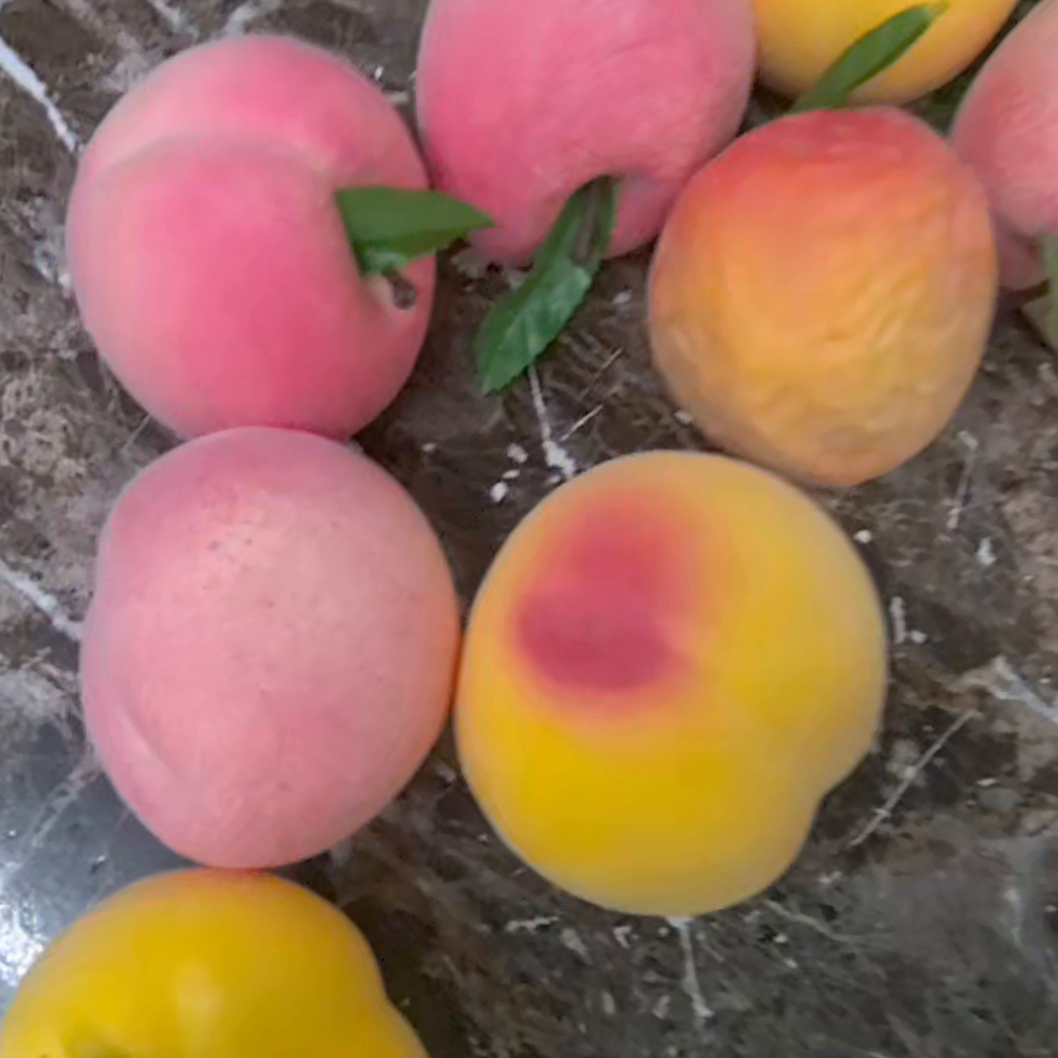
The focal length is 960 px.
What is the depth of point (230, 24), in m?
0.27
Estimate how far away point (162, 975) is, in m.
0.16
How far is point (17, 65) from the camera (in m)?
0.27
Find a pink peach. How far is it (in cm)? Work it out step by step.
Location: (589, 23)
Opposite edges: (417, 70), (755, 42)
Size in pixels = √((755 - 417)² + (70 - 42)²) = 339 px
Physical size ≈ 7.1 cm
Distance from the camera = focal length · physical size / size in pixels = 960 · 7.1 / 339 = 20.1 cm
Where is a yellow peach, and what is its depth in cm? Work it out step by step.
Location: (674, 661)
Opposite edges: (535, 868), (794, 489)
Size in pixels = √((794 - 535)² + (868 - 489)²) = 459 px
Physical size ≈ 7.7 cm
Distance from the camera = focal length · physical size / size in pixels = 960 · 7.7 / 459 = 16.1 cm
